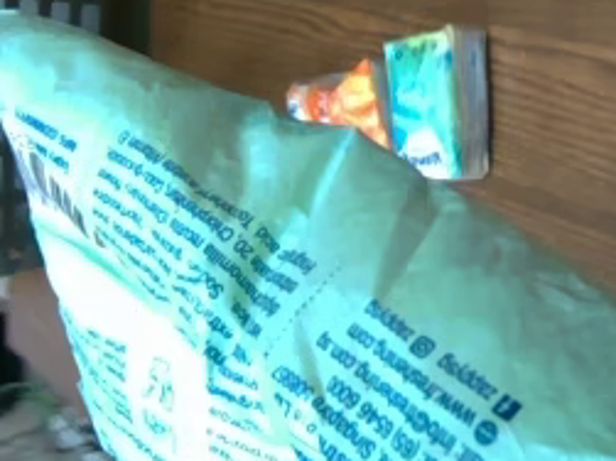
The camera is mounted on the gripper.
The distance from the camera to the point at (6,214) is 61 centimetres.
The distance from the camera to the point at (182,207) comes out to 8 centimetres.
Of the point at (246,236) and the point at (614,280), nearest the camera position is the point at (246,236).
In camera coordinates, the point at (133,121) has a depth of 9 centimetres.
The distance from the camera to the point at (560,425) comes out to 6 centimetres.
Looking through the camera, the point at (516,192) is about 38 centimetres away.
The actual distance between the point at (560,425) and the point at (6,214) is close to 59 centimetres.
